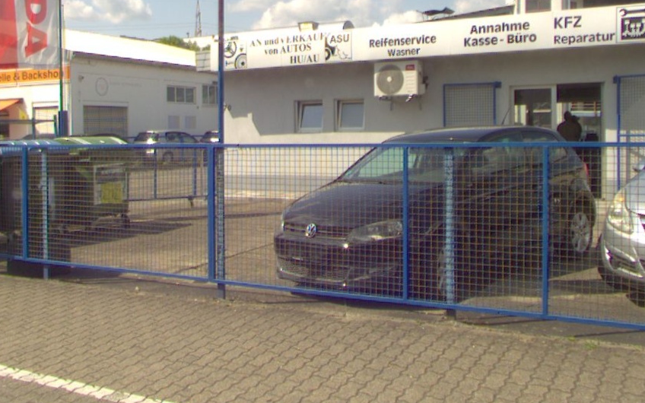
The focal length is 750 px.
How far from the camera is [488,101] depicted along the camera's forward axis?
14.6 meters

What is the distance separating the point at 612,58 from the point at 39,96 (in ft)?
76.7

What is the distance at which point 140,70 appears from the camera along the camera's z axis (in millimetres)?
32671

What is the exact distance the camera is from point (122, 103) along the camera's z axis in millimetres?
31702

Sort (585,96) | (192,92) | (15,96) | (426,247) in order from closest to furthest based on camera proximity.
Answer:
(426,247)
(585,96)
(15,96)
(192,92)

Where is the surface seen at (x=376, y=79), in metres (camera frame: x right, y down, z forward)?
(1.05, -2.35, 14.91)

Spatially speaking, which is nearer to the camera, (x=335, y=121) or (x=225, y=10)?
(x=225, y=10)

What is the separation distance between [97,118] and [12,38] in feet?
62.2

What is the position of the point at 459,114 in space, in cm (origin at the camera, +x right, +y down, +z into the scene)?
(262, -166, 1484)

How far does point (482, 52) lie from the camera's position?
545 inches

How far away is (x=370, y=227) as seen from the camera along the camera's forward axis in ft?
20.6

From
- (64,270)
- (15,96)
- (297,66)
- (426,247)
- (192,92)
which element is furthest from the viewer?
(192,92)

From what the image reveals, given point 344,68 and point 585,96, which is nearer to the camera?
point 344,68

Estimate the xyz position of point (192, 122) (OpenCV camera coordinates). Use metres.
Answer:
(-6.50, -3.76, 36.53)

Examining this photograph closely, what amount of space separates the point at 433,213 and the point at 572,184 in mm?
978

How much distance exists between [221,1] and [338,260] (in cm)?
228

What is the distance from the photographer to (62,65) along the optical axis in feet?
41.4

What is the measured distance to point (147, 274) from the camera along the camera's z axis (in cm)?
766

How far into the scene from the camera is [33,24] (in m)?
12.3

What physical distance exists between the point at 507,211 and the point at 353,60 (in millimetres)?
10158

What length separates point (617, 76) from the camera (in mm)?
13616

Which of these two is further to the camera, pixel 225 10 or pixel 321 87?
pixel 321 87

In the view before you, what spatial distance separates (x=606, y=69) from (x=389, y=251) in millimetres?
9615
